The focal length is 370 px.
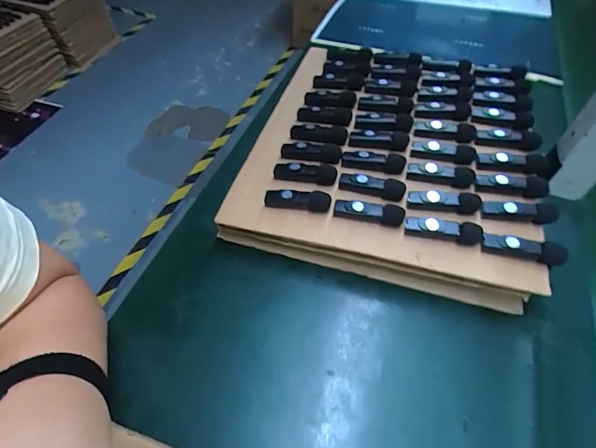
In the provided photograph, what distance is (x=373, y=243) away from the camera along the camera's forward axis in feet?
1.097

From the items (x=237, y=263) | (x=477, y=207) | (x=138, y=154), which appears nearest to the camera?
(x=477, y=207)

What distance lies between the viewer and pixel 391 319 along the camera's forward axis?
0.339 meters

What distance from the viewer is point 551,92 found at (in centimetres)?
55.0

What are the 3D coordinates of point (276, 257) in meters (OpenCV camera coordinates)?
(-0.022, 0.034, 0.382)

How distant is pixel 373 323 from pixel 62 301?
259 millimetres

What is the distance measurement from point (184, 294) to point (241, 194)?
11.3cm

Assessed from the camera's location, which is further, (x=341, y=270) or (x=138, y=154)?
(x=138, y=154)

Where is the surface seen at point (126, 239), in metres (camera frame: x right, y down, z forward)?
(-0.569, 0.052, 1.239)

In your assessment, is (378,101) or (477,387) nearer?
(477,387)

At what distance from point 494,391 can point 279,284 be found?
200mm

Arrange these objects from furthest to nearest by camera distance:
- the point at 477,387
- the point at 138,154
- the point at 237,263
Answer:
the point at 138,154, the point at 237,263, the point at 477,387

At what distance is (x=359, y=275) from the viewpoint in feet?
1.189

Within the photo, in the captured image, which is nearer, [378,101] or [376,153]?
[376,153]

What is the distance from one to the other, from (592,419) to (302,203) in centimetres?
28.7

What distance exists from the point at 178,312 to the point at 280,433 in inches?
5.45

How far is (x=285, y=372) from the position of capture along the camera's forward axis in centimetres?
31.1

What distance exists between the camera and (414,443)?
275mm

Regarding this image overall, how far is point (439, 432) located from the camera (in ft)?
0.916

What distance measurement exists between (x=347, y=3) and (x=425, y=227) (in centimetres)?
61.3

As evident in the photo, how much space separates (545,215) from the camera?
1.089 feet

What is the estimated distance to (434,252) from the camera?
33.0 centimetres

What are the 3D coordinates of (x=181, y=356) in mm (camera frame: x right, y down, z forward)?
(-100, 114, 321)
